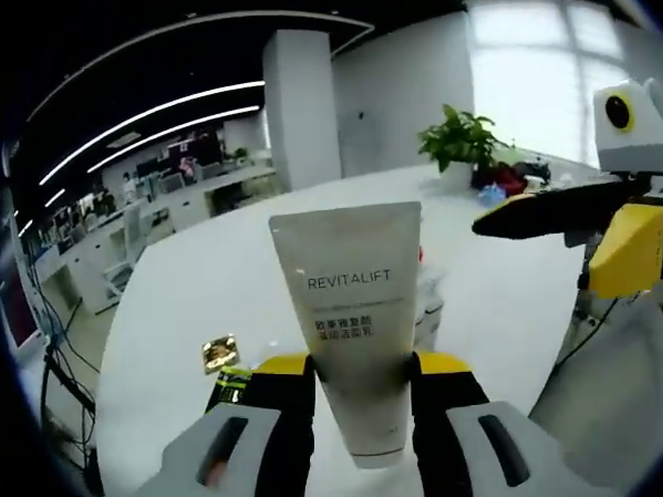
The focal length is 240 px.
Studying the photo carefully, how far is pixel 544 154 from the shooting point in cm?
129.1

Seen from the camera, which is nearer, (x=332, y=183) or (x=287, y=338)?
(x=287, y=338)

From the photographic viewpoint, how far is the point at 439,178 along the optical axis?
1.098 metres

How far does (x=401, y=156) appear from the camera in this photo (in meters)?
2.685

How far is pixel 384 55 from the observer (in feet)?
7.255

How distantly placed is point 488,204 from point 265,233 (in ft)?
2.484

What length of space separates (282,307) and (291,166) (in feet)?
8.331

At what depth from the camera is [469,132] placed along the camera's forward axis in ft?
2.514

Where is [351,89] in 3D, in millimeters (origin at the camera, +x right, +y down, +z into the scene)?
(232, -2360, 2886)

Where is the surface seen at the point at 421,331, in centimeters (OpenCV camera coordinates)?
(9.4, 8.8, 22.5)

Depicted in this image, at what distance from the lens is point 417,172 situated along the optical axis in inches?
50.80

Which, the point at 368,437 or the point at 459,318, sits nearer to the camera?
the point at 368,437

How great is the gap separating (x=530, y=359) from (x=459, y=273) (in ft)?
0.726

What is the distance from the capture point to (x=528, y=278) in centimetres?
33.7

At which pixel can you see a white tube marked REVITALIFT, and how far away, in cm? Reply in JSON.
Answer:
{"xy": [353, 312], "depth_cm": 8.5}

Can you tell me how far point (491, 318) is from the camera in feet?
0.934

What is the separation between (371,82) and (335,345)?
3.400 metres

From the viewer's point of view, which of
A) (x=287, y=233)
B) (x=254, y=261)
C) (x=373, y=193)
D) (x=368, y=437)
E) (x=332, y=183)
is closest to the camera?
(x=287, y=233)
